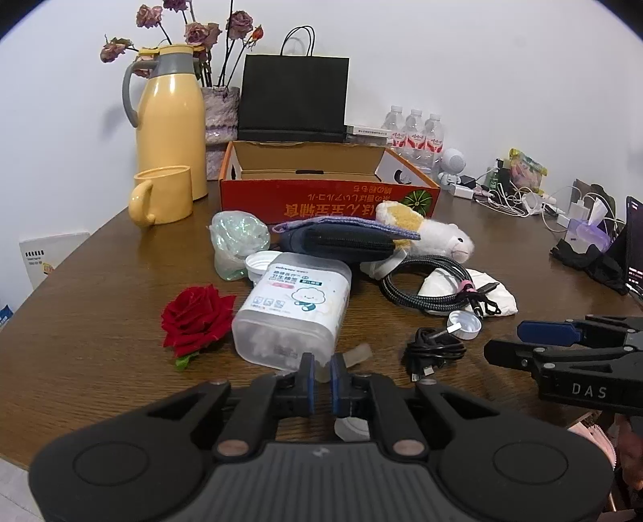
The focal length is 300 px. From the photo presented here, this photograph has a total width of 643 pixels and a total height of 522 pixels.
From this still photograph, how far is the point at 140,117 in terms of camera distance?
38.6 centimetres

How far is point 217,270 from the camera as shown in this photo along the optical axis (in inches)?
10.88

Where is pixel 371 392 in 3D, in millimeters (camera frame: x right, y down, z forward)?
(16, 33, 91)

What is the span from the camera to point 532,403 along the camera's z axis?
16.6 cm

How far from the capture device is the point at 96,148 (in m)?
0.639

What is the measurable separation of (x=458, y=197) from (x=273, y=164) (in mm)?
502

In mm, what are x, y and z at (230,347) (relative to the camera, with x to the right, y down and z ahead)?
(-65, 41, 202)

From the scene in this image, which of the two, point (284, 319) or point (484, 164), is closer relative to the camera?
point (284, 319)

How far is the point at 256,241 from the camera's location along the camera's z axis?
0.266 metres

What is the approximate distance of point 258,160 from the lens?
1.803 feet

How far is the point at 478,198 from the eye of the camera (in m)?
0.759

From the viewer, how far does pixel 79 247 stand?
326 mm

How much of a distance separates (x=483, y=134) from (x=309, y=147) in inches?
25.12

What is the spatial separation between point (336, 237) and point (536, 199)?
2.741 ft

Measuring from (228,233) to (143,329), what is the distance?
11.2cm

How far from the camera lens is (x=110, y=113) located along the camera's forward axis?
595 mm

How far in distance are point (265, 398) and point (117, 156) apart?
941 mm

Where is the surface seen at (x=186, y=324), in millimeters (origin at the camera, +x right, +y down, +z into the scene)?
(-88, 23, 179)

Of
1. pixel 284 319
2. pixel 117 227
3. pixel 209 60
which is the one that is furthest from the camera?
pixel 209 60

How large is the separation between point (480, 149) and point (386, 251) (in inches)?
34.33

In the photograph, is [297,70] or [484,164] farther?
[484,164]

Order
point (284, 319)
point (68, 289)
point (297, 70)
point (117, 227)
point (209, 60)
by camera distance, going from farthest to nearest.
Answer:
point (297, 70), point (209, 60), point (117, 227), point (68, 289), point (284, 319)

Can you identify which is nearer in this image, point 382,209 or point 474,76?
point 382,209
